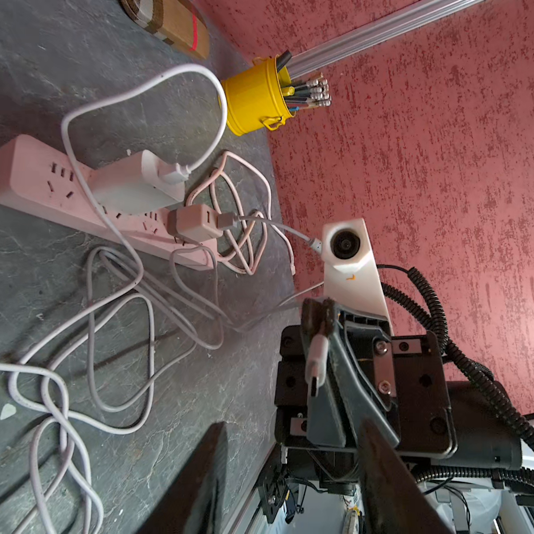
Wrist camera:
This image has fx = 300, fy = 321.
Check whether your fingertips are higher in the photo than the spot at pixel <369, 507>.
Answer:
yes
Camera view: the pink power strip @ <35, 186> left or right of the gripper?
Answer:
left
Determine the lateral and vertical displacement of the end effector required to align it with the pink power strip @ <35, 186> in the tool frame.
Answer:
left: 6.9 in and up: 1.6 in
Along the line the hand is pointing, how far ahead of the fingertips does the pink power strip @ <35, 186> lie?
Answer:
5.7 in
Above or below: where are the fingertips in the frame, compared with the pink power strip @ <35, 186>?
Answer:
below
